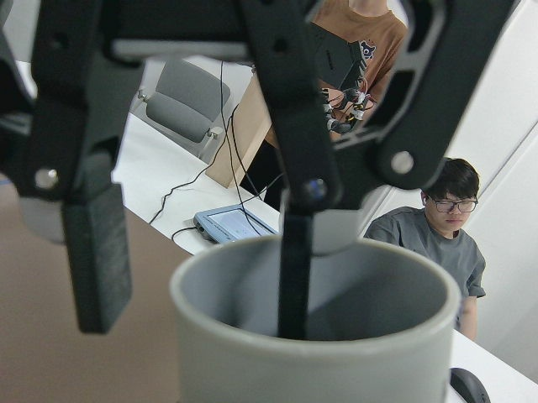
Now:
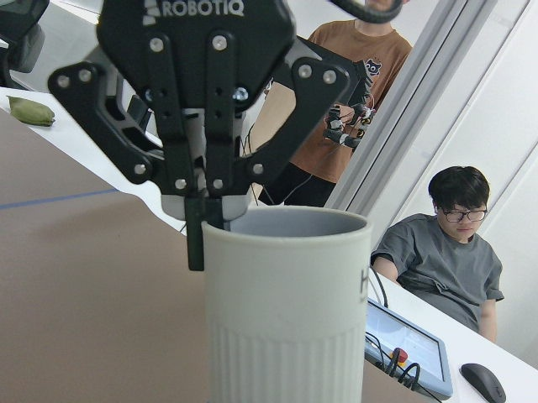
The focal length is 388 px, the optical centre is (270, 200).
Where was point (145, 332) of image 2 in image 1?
[95, 351]
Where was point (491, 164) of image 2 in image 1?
[478, 157]
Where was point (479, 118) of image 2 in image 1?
[469, 110]
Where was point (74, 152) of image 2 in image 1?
hidden
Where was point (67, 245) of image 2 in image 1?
[7, 239]
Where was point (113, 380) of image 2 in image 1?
out of view
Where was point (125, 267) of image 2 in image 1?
hidden
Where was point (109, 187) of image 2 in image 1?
hidden
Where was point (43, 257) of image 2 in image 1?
out of view
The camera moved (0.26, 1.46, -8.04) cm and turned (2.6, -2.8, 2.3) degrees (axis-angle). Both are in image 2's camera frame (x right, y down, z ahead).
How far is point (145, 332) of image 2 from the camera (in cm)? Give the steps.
In image 1: (95, 351)
Lens distortion: small
Without the rotation = (95, 351) rotated by (-2.6, 2.8, -2.3) degrees = (121, 375)
Parallax in y = 375 - 332 = 43 px
Pixels from centre = 375 - 200 = 175 px
Depth = (focal length × move down - pixels from centre × move ahead) / parallax = (388 × 1.46 - 175 × (-8.04)) / 43 = (566.48 - (-1407)) / 43 = 1973.48 / 43 = 45.9 cm
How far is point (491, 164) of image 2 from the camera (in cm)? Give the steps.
In image 1: (478, 157)
Lens distortion: small
Without the rotation = (478, 157) rotated by (-2.6, 2.8, -2.3) degrees = (500, 165)
Parallax in x = 500 - 491 = 9 px, too small to triangulate
Depth ≈ 218.9 cm
